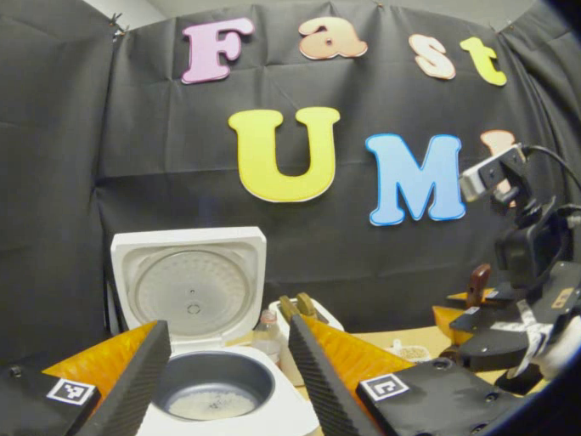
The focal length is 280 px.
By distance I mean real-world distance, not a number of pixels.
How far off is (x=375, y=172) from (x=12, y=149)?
3.759 feet

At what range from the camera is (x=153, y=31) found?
0.846m

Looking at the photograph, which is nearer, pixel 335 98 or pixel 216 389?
pixel 216 389

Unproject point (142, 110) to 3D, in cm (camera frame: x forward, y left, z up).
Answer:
(85.0, 55.3, 47.0)

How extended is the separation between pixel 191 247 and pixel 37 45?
94.7cm

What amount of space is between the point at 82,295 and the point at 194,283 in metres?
0.647

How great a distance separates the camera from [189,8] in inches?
69.69

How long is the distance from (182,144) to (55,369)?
928mm

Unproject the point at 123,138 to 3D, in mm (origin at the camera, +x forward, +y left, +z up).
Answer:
(846, 624, 342)

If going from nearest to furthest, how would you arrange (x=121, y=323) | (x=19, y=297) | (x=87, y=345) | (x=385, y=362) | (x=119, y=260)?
(x=385, y=362) < (x=119, y=260) < (x=19, y=297) < (x=87, y=345) < (x=121, y=323)

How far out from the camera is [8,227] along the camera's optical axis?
43.8 centimetres

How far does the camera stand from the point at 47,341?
52.4 centimetres

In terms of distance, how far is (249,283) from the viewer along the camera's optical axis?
482mm

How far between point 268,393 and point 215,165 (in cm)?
77.3

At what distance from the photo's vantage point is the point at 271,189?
0.870 meters

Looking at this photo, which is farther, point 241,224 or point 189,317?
point 241,224

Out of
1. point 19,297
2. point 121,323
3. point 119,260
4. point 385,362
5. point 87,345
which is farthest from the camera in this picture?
point 121,323

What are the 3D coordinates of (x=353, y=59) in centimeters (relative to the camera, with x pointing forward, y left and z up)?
(85.2, -28.2, 66.3)

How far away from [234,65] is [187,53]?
222mm

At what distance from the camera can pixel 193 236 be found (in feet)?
1.338

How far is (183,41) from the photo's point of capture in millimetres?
855

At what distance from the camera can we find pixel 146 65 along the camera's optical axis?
84.7 cm

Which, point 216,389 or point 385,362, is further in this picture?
point 216,389
